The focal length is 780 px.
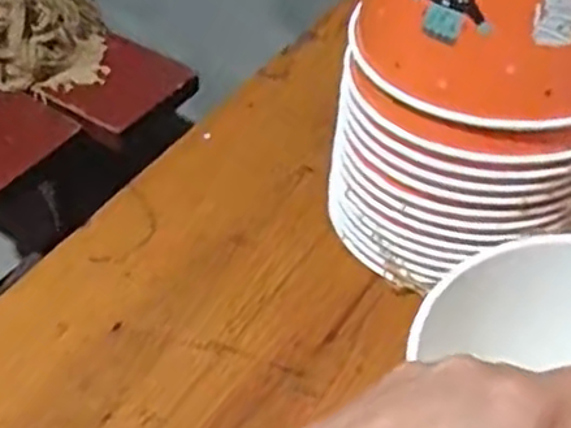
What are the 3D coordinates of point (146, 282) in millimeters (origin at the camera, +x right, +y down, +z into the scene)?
(-94, 47, 523)

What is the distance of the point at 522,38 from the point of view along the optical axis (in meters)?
0.393

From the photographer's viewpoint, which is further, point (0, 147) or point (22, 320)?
point (0, 147)

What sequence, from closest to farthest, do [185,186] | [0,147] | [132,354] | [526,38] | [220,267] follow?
[526,38] < [132,354] < [220,267] < [185,186] < [0,147]

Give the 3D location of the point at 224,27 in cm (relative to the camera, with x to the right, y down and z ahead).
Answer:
(-9.9, -29.9, 125.4)

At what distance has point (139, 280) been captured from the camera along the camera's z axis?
524 millimetres

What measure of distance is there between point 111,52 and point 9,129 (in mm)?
178

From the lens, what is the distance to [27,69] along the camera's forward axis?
0.976 m

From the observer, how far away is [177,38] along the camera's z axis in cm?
129.2

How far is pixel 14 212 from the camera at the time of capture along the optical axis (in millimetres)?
941

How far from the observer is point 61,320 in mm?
497

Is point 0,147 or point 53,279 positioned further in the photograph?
point 0,147

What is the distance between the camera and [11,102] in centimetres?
99.1

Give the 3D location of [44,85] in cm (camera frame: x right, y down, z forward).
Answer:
(-31.6, -17.0, 99.8)

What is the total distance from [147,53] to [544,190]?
2.338ft

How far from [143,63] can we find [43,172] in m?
0.217

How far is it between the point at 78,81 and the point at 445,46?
0.708 metres

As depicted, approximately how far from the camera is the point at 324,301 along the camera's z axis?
1.692ft

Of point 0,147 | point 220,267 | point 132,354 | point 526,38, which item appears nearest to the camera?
point 526,38

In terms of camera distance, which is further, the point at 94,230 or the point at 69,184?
the point at 69,184

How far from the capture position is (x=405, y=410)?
0.827 feet

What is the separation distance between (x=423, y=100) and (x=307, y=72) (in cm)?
26.7

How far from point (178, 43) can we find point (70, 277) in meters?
0.841
